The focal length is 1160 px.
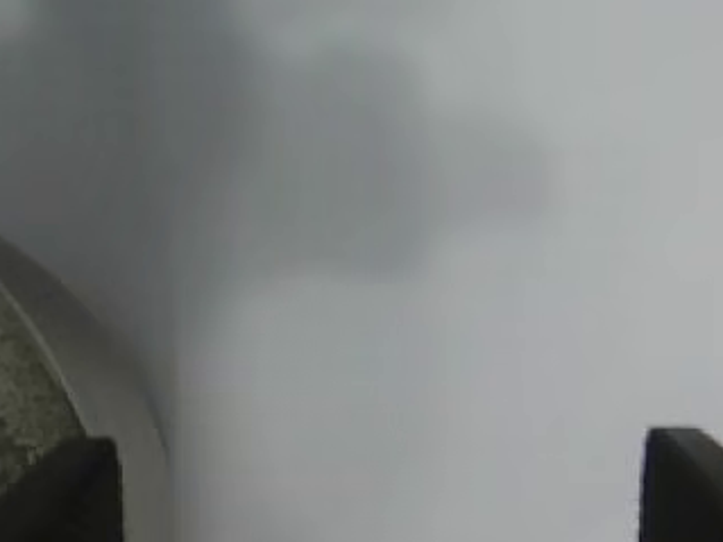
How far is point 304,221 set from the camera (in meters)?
0.32

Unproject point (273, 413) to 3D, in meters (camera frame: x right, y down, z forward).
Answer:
(-0.024, 0.039, 0.319)

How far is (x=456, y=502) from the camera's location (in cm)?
30.6

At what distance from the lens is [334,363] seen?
315 mm

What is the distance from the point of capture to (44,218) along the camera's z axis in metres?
0.33

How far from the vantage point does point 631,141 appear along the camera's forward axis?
296 mm

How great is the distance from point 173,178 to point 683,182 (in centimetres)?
13.8

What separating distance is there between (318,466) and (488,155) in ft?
0.31

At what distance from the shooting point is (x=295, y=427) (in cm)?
31.7

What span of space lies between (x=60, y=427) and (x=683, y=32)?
19.7 cm

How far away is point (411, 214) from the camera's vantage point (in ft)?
1.01

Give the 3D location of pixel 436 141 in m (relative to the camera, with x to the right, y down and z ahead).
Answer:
(0.020, -0.034, 0.308)

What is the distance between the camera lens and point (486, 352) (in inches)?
11.99

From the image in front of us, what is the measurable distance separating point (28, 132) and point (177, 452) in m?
0.10

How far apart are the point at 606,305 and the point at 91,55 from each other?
0.525ft

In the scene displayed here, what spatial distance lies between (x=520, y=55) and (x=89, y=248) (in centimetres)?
13.2

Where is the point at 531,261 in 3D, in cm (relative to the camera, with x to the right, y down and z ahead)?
(4.4, -0.2, 30.2)

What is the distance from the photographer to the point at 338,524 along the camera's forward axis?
0.31 meters
